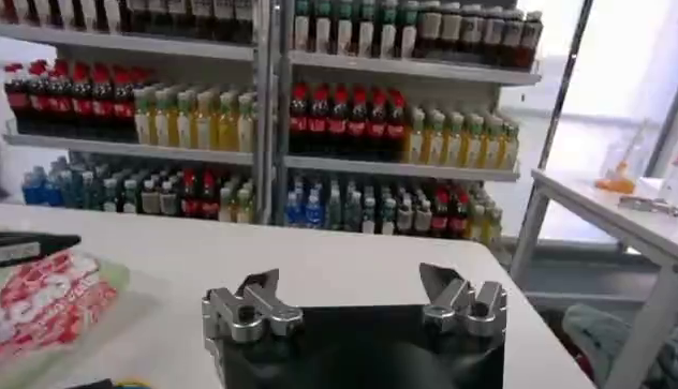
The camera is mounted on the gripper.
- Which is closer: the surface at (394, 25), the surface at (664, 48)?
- The surface at (394, 25)
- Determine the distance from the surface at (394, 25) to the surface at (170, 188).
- 3.3 feet
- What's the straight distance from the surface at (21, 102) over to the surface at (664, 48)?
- 9.6 feet
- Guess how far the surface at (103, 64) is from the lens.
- 4.7 feet
